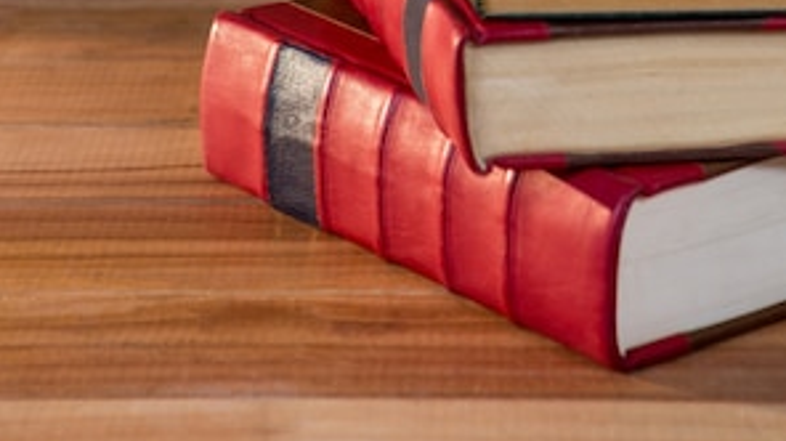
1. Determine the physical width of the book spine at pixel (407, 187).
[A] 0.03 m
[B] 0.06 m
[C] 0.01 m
B
